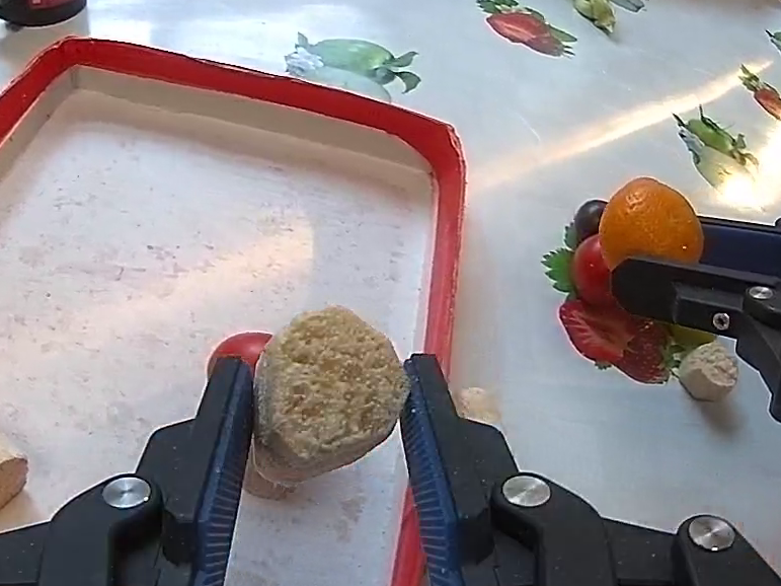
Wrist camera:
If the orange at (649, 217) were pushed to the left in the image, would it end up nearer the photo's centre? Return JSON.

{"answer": "yes"}

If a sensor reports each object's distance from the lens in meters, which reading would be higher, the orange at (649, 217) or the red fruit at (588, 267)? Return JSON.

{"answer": "the red fruit"}

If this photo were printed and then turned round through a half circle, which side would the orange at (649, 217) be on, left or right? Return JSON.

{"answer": "left"}

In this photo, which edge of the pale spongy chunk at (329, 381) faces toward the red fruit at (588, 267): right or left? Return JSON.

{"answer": "right"}

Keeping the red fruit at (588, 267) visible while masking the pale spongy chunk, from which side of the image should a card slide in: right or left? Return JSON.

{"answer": "left"}

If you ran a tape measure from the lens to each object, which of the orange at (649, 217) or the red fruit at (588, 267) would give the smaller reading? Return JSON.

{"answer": "the orange"}

